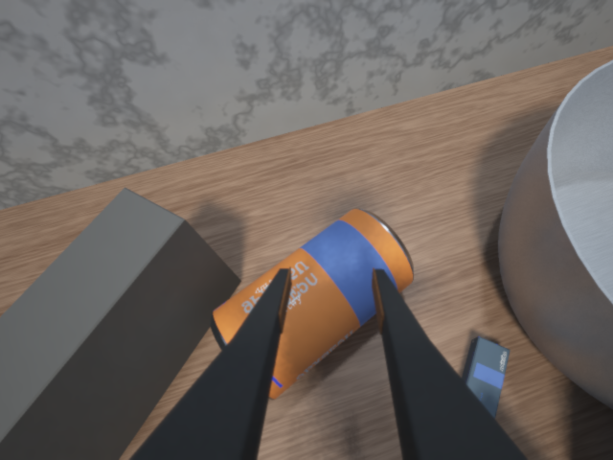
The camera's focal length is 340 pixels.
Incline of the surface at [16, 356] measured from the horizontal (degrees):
0
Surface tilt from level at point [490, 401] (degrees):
0
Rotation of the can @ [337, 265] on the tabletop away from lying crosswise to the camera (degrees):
37
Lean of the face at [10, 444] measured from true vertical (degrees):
0
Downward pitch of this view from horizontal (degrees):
63
